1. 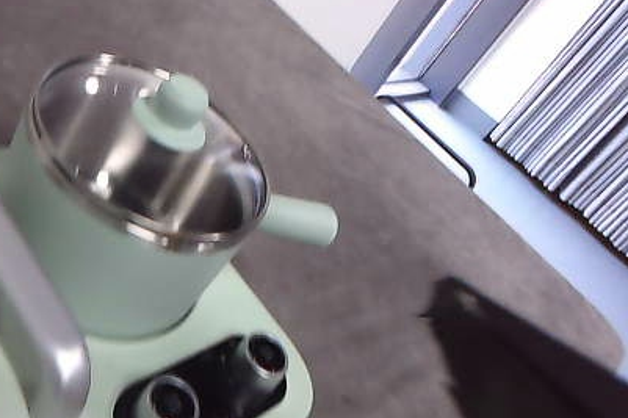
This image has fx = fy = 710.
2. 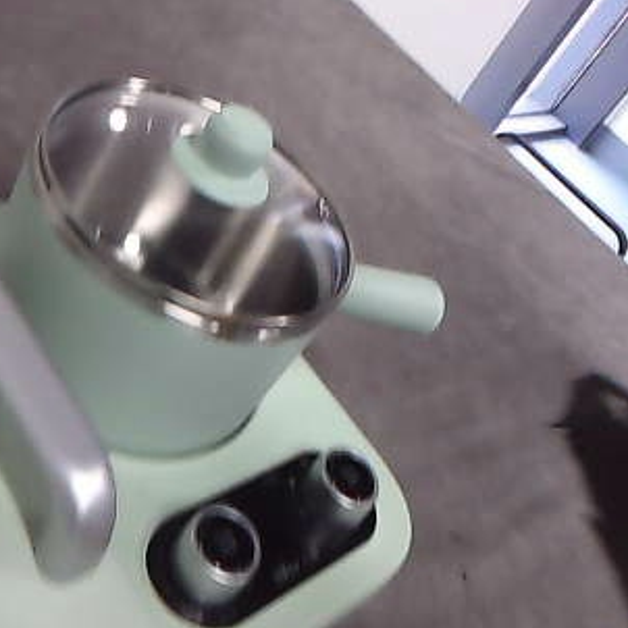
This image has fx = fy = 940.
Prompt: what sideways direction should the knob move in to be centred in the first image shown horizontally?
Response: right

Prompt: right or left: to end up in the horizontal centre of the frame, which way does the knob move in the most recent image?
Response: right

